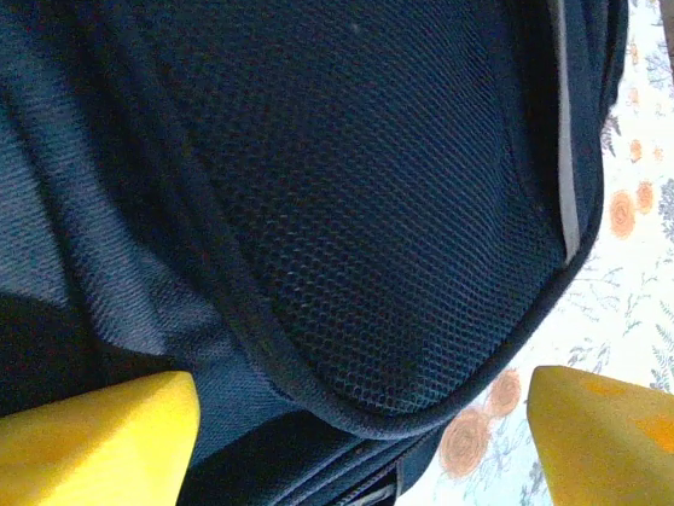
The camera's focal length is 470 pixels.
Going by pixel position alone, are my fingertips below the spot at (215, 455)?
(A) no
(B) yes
(A)
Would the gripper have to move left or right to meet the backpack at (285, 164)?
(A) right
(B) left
(B)
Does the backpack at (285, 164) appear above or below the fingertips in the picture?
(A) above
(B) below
(A)
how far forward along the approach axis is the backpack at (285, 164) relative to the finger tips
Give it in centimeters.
1.4 centimeters.
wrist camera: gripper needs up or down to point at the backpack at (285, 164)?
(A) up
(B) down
(A)
